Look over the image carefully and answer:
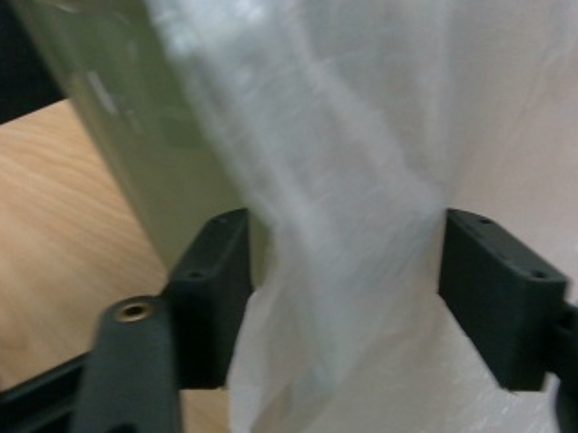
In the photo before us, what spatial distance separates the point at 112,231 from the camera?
0.29 meters

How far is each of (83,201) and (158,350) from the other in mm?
306

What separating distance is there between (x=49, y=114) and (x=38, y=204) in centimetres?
18.0

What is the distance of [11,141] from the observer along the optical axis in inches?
16.33

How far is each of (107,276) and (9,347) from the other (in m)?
0.06

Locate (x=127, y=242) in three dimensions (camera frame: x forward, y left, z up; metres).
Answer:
(0.285, 0.114, -0.019)

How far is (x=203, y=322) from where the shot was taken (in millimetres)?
71

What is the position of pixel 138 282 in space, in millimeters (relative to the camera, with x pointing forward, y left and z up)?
(256, 96, -42)

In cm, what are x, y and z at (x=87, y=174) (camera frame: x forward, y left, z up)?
(35.7, 17.8, 3.8)

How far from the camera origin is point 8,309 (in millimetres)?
249

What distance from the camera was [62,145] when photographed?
40.0 centimetres

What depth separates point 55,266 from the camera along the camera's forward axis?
274 mm

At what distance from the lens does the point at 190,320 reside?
71 millimetres

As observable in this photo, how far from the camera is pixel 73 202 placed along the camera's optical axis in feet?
1.07

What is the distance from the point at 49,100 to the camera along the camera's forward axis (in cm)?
113.4
